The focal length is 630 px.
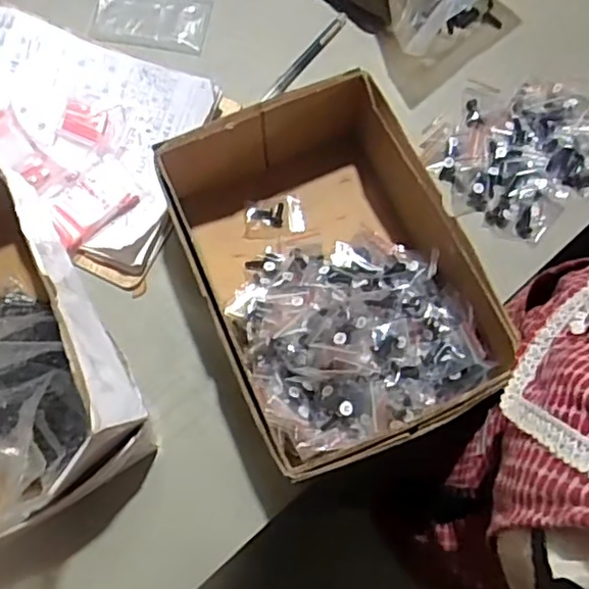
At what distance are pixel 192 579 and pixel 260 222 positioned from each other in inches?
13.12

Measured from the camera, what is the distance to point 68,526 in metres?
0.552

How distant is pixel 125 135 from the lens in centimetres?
65.5

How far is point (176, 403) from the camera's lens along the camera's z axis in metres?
0.582

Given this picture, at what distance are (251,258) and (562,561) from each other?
0.412 meters

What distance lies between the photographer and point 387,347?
21.33 inches

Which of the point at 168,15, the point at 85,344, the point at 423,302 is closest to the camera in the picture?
the point at 85,344

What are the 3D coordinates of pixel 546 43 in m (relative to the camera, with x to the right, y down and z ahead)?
(0.271, -0.270, 0.693)

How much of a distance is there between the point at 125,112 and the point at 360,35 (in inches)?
10.49

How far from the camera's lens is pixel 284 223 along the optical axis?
62.7cm

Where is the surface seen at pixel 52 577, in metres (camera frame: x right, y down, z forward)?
(-0.209, 0.245, 0.539)

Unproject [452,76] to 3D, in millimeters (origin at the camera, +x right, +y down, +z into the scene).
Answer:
(169, -233, 685)

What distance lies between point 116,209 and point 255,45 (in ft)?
0.795

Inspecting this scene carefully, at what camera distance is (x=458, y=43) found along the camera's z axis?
0.695 m

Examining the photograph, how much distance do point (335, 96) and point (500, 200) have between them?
7.77 inches

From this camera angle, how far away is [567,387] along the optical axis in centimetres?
31.4

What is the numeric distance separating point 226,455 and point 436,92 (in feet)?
1.412

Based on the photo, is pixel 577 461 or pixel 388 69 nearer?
pixel 577 461

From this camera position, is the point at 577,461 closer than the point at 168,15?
Yes

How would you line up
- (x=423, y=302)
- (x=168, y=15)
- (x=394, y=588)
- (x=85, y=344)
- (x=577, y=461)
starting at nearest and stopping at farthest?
(x=577, y=461) < (x=85, y=344) < (x=423, y=302) < (x=168, y=15) < (x=394, y=588)

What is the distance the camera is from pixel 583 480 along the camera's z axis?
26.8 cm

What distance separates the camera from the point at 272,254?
23.96 inches

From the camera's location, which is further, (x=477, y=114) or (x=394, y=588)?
(x=394, y=588)
